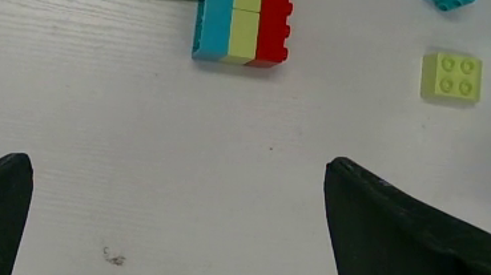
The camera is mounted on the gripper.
> Suppose a half-photo thumbnail must exclude the yellow-green brick at x=451, y=73. Which half, left or right, should it show?
A: right
B: left
B
> Want the yellow-green brick at x=451, y=73 closer to the image centre? Push it from which side, right or left?
A: right
B: left
A
